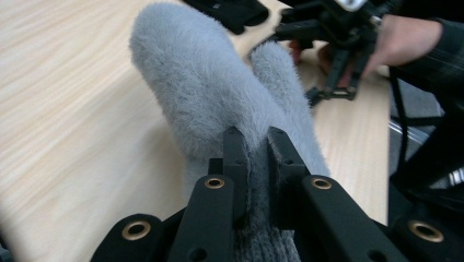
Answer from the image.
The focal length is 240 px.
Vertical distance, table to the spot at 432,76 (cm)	4.8
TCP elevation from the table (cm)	10.1
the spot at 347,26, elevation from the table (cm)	8.6
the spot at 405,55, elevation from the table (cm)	6.4
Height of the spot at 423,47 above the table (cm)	7.6
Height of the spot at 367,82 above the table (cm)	0.0
